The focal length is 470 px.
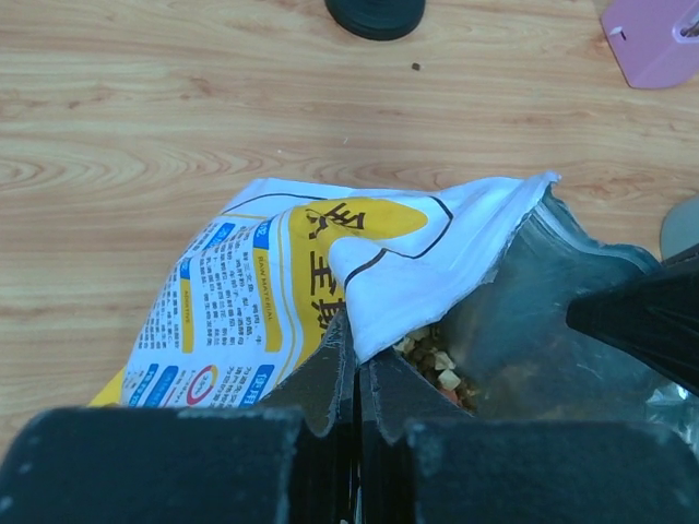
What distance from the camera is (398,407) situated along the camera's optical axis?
0.270ft

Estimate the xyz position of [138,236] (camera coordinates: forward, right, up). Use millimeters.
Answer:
(405, -179, 22)

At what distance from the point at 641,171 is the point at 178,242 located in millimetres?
478

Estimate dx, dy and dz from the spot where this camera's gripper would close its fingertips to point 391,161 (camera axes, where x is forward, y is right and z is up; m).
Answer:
(0.310, 0.038, 0.117)

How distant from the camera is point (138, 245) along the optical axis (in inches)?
15.86

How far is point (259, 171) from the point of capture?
1.433ft

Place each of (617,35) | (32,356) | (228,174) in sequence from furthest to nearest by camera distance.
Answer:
(617,35), (228,174), (32,356)

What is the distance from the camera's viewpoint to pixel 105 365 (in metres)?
0.372

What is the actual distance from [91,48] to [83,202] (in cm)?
15.7

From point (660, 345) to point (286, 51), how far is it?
0.427 metres

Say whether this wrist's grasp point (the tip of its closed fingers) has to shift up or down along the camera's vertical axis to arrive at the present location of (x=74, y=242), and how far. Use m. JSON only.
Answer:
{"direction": "up", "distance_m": 0.035}

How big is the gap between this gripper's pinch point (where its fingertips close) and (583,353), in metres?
0.127

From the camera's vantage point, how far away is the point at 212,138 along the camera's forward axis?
0.440m

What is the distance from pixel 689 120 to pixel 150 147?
58.3 centimetres

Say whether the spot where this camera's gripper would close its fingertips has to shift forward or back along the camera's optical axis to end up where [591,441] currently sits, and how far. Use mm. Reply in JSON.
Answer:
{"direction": "back", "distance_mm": 115}

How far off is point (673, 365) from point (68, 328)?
401 millimetres

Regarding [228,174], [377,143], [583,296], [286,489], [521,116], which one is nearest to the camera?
[286,489]

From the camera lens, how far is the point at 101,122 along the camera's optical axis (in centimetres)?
42.9

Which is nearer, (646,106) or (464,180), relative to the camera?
(464,180)

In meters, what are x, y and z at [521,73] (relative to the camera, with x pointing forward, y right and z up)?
(0.513, 0.189, 0.207)

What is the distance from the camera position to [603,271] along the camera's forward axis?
0.192 meters

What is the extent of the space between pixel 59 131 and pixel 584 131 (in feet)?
1.700

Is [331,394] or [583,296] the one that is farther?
[583,296]

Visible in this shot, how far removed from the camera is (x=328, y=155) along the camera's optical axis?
0.451 m

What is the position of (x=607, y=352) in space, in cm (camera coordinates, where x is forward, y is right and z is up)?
(20.9, 11.7, -4.1)

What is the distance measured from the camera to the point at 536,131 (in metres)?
0.493
